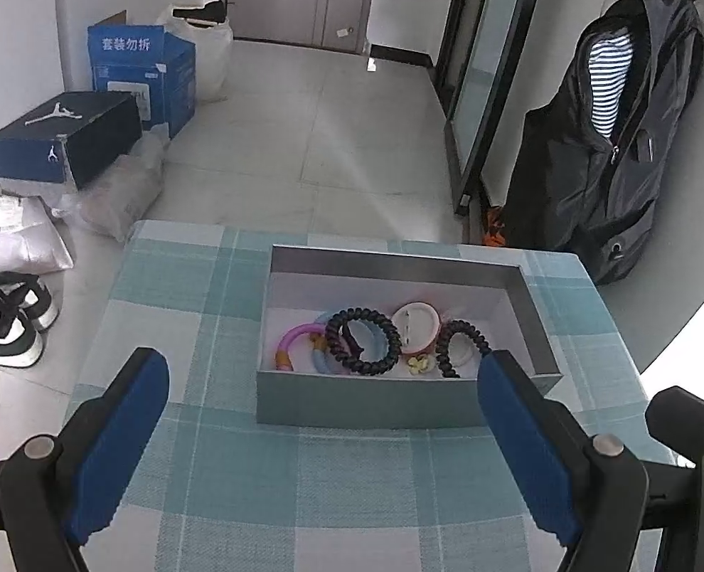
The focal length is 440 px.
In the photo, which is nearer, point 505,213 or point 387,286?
point 387,286

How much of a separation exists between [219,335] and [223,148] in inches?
43.90

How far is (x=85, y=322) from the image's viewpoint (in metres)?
0.737

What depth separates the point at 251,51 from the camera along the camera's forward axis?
1.962 meters

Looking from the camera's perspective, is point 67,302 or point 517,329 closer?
point 517,329

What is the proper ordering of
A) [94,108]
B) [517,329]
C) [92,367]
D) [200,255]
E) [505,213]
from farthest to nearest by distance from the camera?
[94,108], [505,213], [200,255], [517,329], [92,367]

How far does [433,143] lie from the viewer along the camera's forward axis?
152.6 cm

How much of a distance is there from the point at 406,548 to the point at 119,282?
0.272 metres

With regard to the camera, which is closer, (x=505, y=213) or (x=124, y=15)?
(x=505, y=213)

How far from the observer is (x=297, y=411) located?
242 mm

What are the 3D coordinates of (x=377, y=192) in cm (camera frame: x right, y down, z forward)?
(7.6, -26.6, 123.5)

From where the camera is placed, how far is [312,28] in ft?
6.900

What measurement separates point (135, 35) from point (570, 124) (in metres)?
1.150

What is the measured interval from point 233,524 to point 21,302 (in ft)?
2.247

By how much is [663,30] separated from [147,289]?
1.988ft

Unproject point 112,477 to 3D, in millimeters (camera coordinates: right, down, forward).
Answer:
(-47, 40, 72)

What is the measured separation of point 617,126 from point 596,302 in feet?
0.774

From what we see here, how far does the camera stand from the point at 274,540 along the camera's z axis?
208mm

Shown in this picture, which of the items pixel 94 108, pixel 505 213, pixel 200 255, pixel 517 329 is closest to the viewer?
pixel 517 329

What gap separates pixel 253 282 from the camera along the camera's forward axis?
13.06 inches

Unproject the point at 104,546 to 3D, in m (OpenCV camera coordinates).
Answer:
(-0.128, 0.145, 0.178)

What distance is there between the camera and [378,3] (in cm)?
198.3

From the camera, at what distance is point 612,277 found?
0.563 metres
